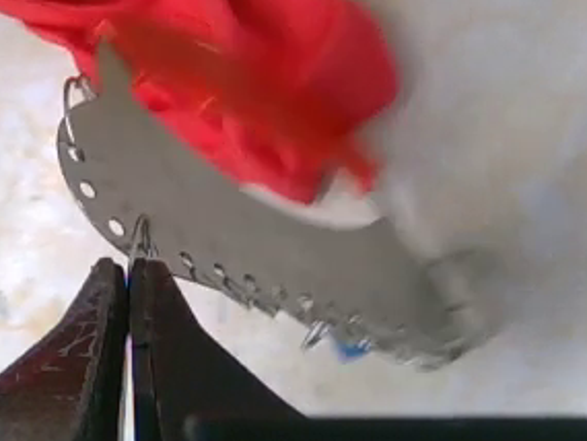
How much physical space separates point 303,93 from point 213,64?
32 mm

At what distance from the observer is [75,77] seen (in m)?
0.31

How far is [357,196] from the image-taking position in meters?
0.28

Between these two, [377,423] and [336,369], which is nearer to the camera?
[377,423]

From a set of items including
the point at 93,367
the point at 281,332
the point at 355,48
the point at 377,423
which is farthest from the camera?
the point at 281,332

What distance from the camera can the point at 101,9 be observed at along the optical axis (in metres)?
0.29

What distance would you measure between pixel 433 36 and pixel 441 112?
0.03 metres

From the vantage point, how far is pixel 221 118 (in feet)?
0.88

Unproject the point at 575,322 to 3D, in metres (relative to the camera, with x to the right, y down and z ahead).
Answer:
(0.085, 0.031, 0.268)

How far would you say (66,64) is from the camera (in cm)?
31.6

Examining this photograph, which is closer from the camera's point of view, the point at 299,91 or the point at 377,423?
the point at 377,423

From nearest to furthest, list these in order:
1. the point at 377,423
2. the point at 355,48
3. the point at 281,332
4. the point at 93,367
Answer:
the point at 377,423 < the point at 93,367 < the point at 355,48 < the point at 281,332

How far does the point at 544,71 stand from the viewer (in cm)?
27.0

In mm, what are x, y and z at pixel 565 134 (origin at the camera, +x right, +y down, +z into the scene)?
(84, -27, 269)

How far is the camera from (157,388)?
87 mm

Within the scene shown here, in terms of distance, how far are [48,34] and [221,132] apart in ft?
0.28

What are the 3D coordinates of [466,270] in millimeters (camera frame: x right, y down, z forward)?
(55, 16, 276)

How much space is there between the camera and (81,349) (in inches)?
3.78

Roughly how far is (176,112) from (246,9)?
4.5 centimetres

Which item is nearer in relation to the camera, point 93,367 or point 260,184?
point 93,367

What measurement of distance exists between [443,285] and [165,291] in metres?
0.17

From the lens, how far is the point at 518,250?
0.27 meters

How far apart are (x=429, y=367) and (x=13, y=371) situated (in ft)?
0.67
